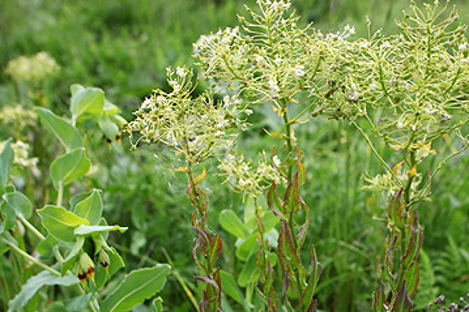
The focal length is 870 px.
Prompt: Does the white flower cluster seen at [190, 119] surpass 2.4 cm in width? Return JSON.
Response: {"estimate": true}

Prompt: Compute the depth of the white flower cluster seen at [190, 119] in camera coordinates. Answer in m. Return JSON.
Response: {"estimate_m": 0.445}

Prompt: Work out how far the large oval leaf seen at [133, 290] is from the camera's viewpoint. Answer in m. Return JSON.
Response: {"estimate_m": 0.526}

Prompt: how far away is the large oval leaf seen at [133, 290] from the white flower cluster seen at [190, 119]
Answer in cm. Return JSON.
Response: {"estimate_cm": 12.9}

